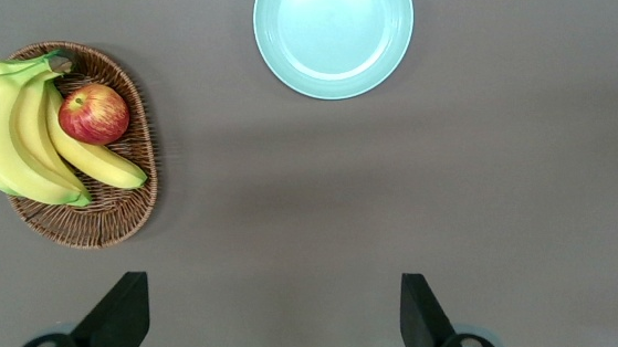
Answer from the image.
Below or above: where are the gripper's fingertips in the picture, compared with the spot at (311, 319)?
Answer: above
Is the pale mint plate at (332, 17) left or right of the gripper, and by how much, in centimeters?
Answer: 5 cm right
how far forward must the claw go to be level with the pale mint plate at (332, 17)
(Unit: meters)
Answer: 0.40 m
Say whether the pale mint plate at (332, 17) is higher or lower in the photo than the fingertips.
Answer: higher
